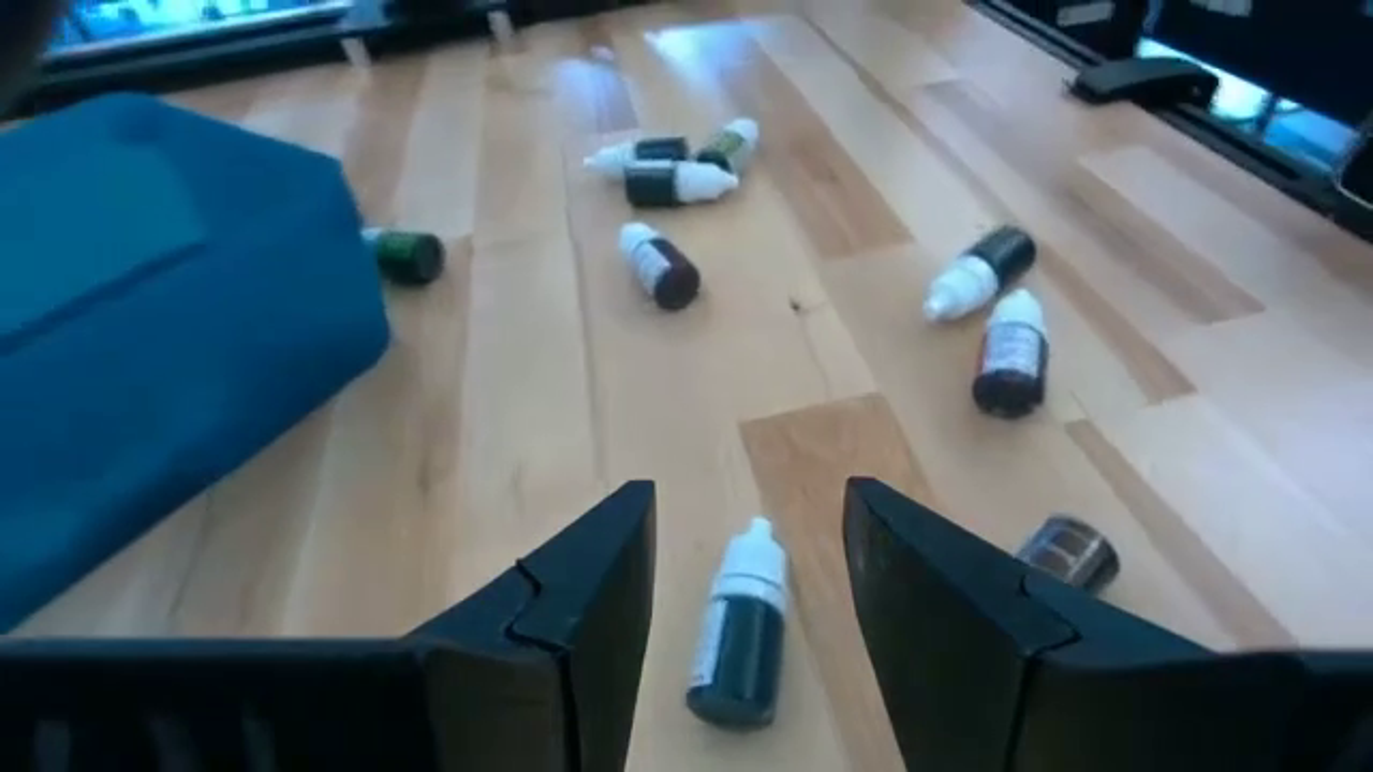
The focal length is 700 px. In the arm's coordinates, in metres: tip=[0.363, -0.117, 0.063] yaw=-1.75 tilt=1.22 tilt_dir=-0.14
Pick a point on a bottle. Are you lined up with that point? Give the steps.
Bottle: at (736, 674)
Where the gripper would land if it went straight down: (765, 674)
Gap right in the picture ≈ -0.006 m
Gap up in the picture ≈ 0.000 m
Picture right, in the arm's axes = (cos(yaw), sin(yaw)) = (cos(-1.75), sin(-1.75)) = (-0.178, -0.984)
Picture up, in the arm's axes = (-sin(yaw), cos(yaw)) = (0.984, -0.178)
Move = gap right × picture right + gap up × picture up = -0.006 × (-0.178, -0.984) + 0.000 × (0.984, -0.178) = (0.001, 0.006) m
New position = tip + move = (0.363, -0.117) + (0.001, 0.006) = (0.364, -0.111) m
Distance to move = √(0.001² + 0.006²) = 0.006 m
Lined up (within 0.02 m)? 0.006 < 0.02, so yes
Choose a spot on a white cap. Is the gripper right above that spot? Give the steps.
White cap: at (751, 575)
Where the gripper would land if it went straight down: (765, 674)
Gap right in the picture ≈ -0.002 m
Gap up in the picture ≈ 0.022 m
Picture right, in the arm's axes = (cos(yaw), sin(yaw)) = (cos(-1.75), sin(-1.75)) = (-0.178, -0.984)
Picture up, in the arm's axes = (-sin(yaw), cos(yaw)) = (0.984, -0.178)
Move = gap right × picture right + gap up × picture up = -0.002 × (-0.178, -0.984) + 0.022 × (0.984, -0.178) = (0.022, -0.002) m
New position = tip + move = (0.363, -0.117) + (0.022, -0.002) = (0.385, -0.119) m
Distance to move = √(0.022² + (-0.002)²) = 0.022 m
Lined up (within 0.02 m)? 0.022 ≥ 0.02, so no
